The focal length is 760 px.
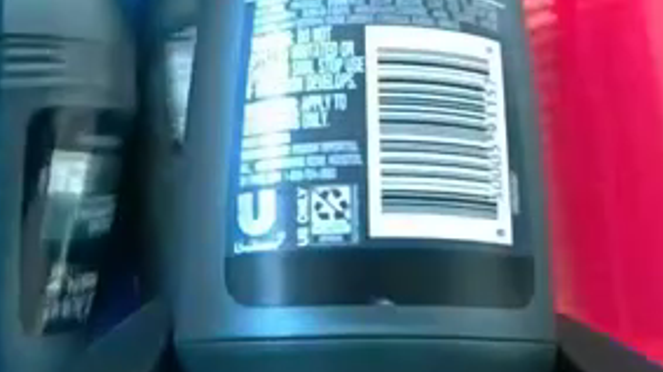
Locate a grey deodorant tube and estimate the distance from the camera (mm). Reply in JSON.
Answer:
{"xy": [368, 171], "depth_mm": 80}

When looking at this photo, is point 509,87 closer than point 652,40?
Yes

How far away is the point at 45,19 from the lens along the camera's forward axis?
0.527 feet

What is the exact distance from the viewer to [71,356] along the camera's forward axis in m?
0.165

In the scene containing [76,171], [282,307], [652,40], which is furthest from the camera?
[652,40]

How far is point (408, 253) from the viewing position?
7.8 centimetres

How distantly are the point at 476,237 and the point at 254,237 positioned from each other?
0.077ft

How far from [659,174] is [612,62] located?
0.042m

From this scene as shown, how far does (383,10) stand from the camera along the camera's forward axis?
85mm

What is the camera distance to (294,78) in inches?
3.32

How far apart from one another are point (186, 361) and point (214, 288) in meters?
0.010

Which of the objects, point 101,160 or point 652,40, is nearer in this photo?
point 101,160

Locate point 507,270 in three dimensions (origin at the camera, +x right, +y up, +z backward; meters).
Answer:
(0.018, -0.009, -0.082)

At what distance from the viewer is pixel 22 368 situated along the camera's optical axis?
0.158m

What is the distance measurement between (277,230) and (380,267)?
12mm

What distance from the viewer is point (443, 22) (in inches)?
3.41

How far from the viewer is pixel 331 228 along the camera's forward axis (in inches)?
3.10

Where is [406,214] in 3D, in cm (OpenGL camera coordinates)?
(0.8, -0.3, -7.9)
